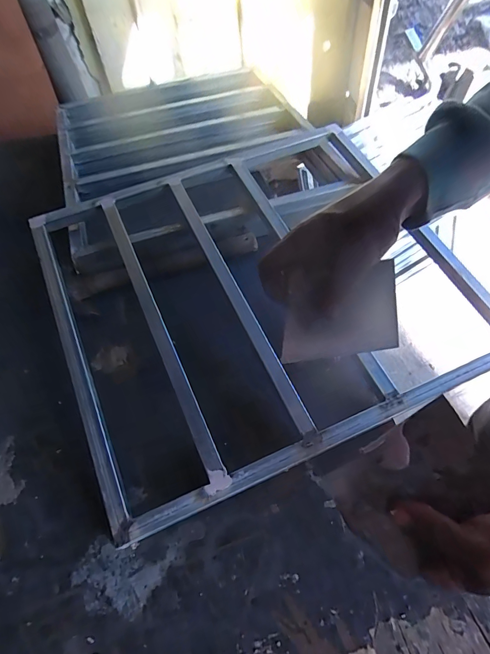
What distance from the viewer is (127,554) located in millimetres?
371

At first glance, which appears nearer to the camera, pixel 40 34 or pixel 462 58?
pixel 40 34

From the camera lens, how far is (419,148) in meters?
0.322

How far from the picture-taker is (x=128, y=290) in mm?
607

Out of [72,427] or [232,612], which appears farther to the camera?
[72,427]

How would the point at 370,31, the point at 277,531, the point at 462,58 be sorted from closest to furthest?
1. the point at 277,531
2. the point at 370,31
3. the point at 462,58

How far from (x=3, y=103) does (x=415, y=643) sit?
139.4 cm

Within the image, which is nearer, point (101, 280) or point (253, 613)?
point (253, 613)

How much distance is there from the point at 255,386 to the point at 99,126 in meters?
0.693

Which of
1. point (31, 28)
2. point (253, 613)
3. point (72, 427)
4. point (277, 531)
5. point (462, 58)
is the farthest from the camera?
point (462, 58)

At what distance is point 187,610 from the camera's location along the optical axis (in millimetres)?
339

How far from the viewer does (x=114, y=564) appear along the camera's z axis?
366 mm

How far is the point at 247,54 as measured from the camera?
1417 millimetres

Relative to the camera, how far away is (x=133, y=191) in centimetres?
61.7

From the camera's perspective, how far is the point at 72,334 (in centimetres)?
48.4

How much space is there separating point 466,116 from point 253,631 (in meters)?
0.484

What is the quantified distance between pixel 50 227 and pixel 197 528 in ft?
1.628

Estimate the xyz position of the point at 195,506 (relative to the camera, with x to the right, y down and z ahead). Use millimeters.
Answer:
(-52, 190, 379)

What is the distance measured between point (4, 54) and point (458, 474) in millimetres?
1335

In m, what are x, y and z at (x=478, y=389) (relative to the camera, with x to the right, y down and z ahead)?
(0.804, 0.219, 1.274)

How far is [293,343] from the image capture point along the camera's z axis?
1.157ft

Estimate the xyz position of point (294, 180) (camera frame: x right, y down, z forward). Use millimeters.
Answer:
(238, -698, 1850)
